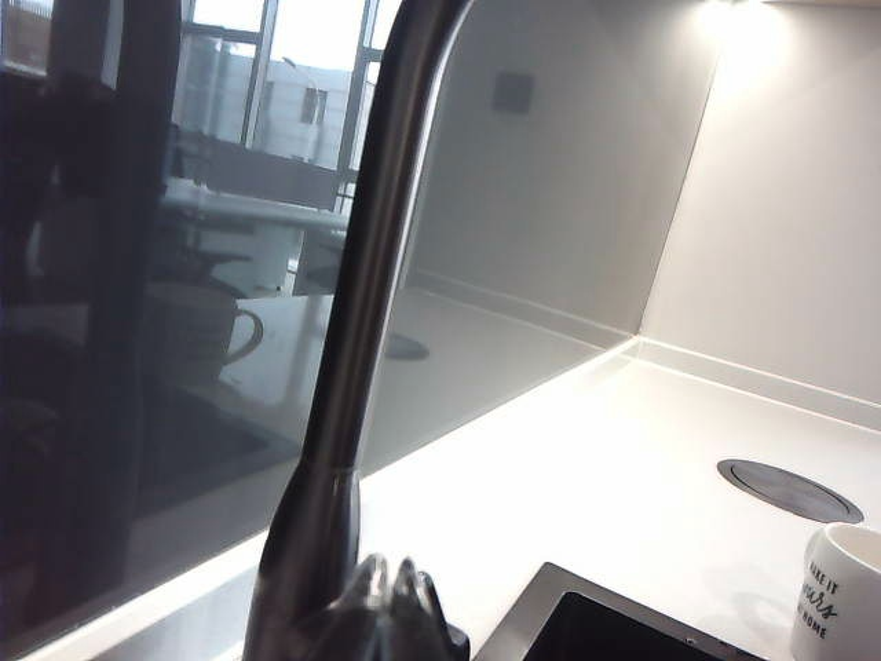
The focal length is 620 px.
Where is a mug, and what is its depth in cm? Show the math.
Location: (187, 317)
Edge pixels: (198, 384), (206, 288)
Span in pixels = √((206 − 198)² + (384 − 288)²) = 96 px
Real span ≈ 4.6 cm
Distance from the camera = focal length × real span ÷ span in pixels = 620 × 4.6 ÷ 96 = 29.7 cm
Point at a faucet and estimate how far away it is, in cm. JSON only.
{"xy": [310, 554], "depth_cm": 25.1}
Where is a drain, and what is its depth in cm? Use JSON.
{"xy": [796, 495], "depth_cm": 76.5}
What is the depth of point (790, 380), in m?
1.174
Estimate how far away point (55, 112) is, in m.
0.204
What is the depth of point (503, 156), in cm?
53.9
